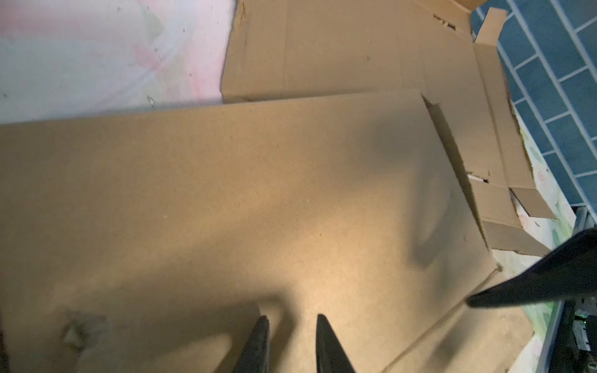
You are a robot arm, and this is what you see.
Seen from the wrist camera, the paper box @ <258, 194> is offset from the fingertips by fifteen millimetres left.
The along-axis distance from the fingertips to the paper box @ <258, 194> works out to thirty-eight millimetres.
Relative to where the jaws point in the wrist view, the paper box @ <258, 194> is forty-three millimetres up.
